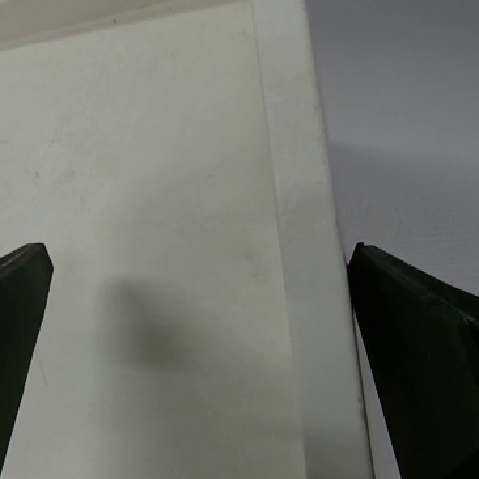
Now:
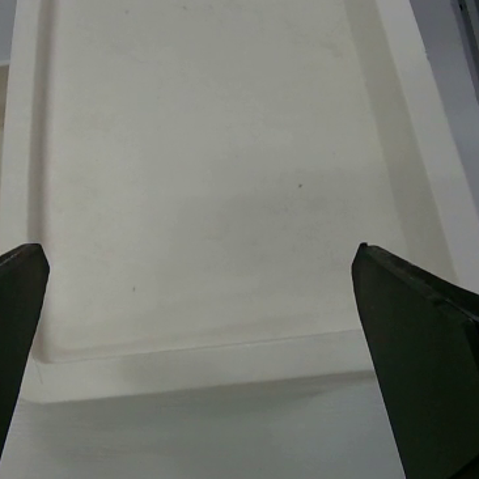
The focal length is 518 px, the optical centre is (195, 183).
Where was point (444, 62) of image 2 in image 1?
out of view
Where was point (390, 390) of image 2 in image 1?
on the gripper
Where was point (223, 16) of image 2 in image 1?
[87, 187]
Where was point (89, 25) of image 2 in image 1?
out of view
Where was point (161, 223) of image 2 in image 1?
out of view
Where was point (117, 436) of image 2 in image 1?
out of view
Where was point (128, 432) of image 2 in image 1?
out of view
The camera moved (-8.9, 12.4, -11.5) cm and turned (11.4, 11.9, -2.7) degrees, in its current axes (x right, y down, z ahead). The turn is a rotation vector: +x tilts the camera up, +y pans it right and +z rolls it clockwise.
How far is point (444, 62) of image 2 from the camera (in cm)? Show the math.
Match in image 1: out of view, so can't triangulate
Estimated depth: about 54.1 cm
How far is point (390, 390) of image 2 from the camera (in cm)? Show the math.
Match in image 1: it moves with the camera, so can't triangulate
Estimated depth: about 11.8 cm
